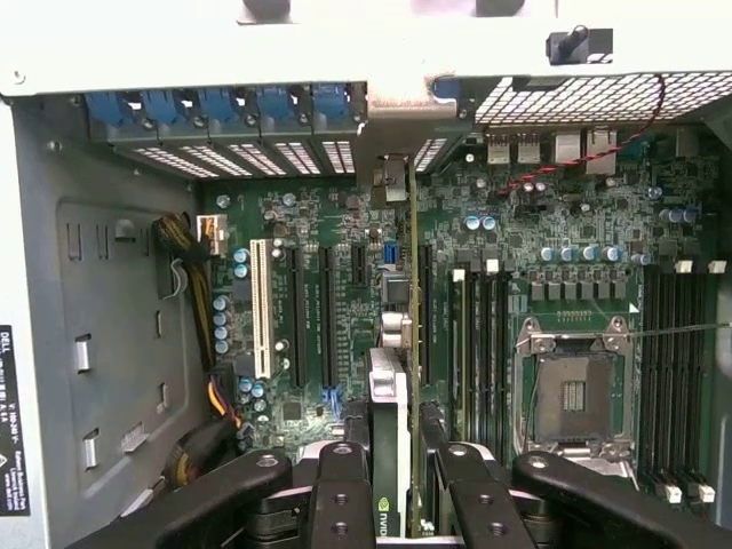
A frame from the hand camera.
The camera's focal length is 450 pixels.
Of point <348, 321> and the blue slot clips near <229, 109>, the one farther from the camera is point <348, 321>.
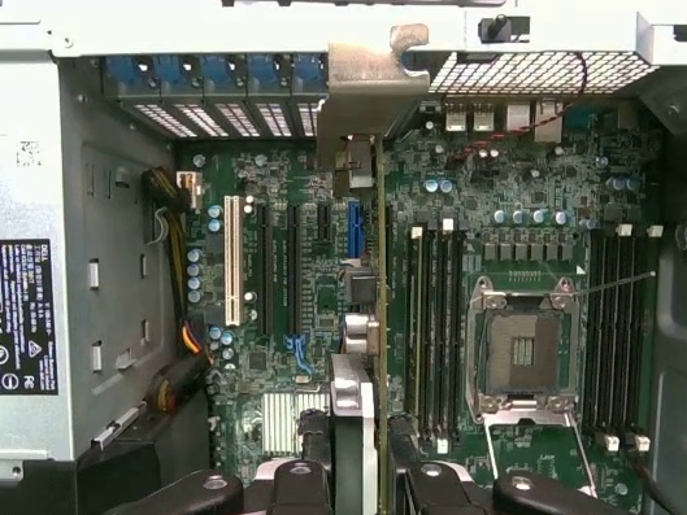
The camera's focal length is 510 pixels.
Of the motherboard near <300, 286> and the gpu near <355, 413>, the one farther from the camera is the motherboard.
